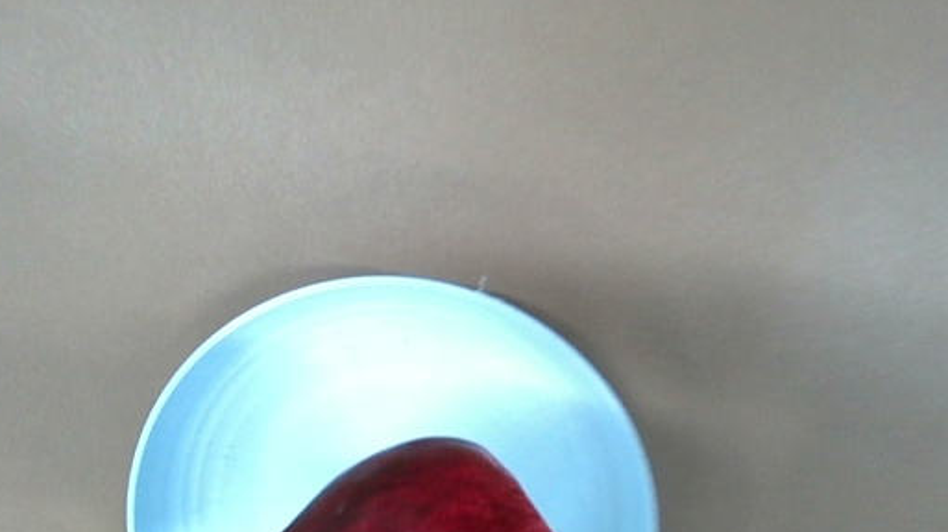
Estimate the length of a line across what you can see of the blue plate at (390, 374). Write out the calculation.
True size ≈ 18.5 cm
Edge pixels: (135, 449), (635, 433)
Size in the image = √((635 − 135)² + (449 − 433)²) = 500 px
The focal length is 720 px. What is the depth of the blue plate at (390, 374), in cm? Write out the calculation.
Depth = focal length × true size ÷ size in the image = 720 × 18.5 ÷ 500 = 26.6 cm
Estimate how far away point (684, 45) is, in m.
0.256
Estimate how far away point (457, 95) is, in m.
0.261
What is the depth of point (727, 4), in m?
0.253
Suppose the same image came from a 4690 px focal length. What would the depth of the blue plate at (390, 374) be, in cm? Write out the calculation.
Depth = focal length × true size ÷ size in the image = 4690 × 18.5 ÷ 500 = 173.5 cm
